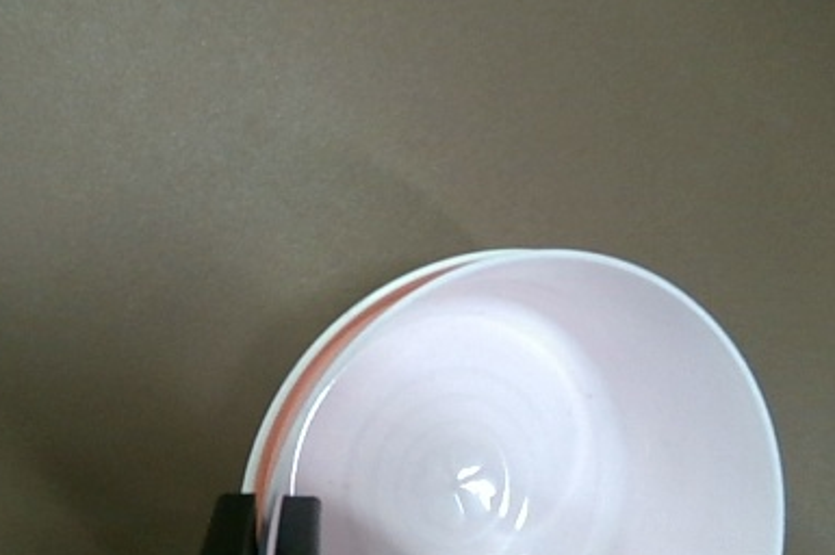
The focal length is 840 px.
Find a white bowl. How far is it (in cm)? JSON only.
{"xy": [528, 434], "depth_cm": 19.8}
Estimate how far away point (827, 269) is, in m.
0.234
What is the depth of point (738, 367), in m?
0.168
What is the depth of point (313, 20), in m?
0.212
